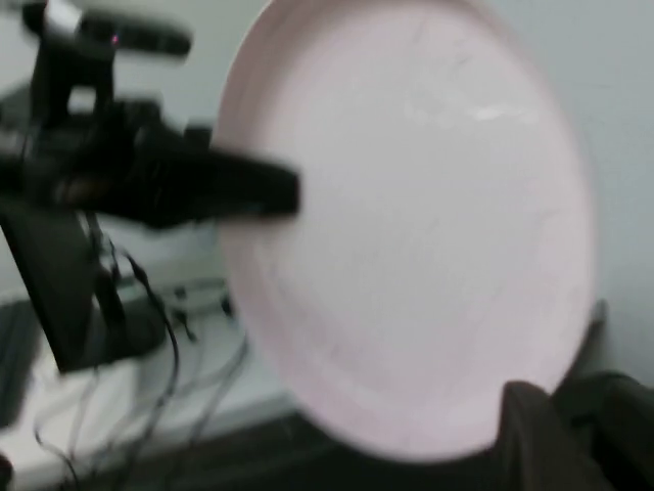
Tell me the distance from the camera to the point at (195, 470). 667 millimeters
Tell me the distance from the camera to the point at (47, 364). 861 millimeters
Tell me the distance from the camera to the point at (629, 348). 779 millimeters
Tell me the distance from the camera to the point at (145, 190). 276 millimeters
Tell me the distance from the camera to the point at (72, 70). 276 millimeters
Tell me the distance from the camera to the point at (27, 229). 663 millimeters
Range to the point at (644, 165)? 703 millimeters
